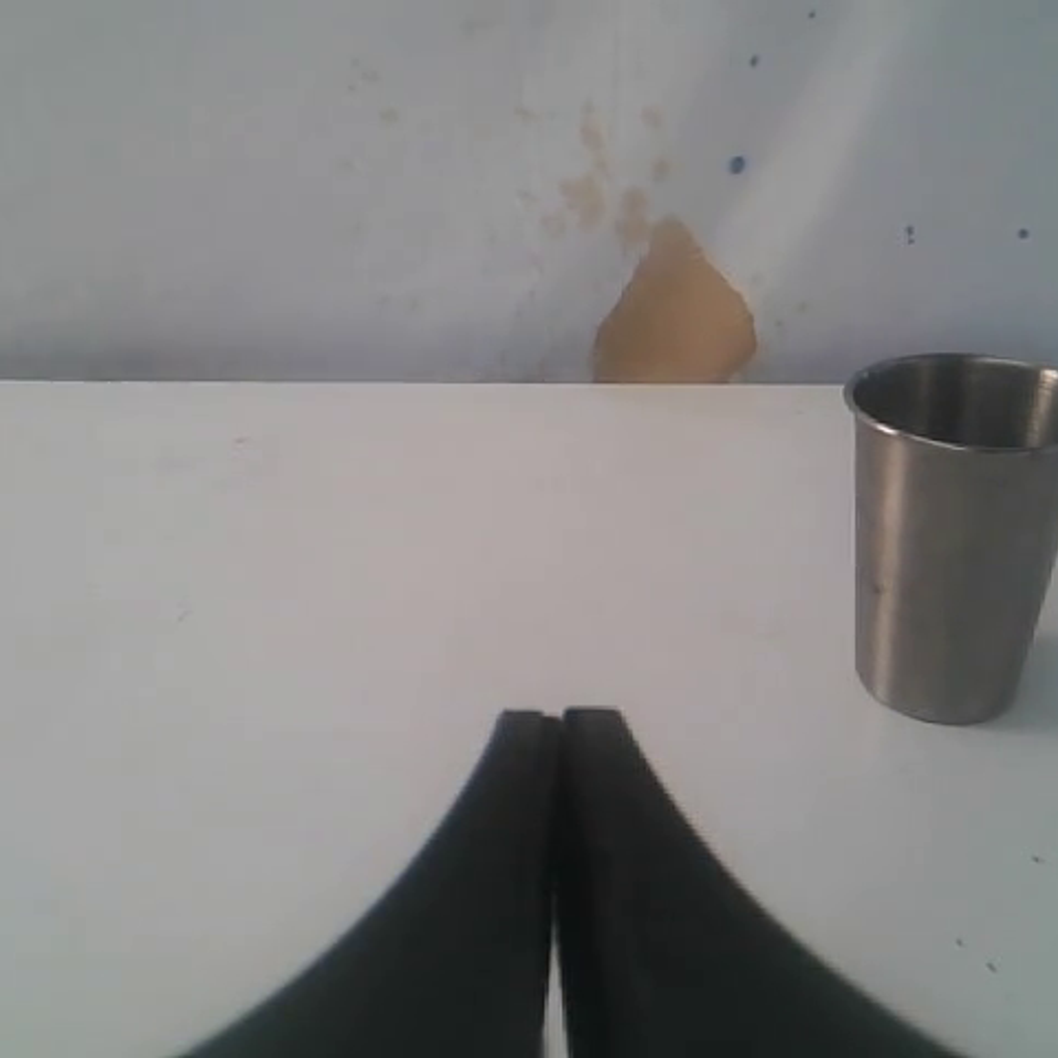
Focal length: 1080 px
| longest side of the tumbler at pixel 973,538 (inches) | 5.4 |
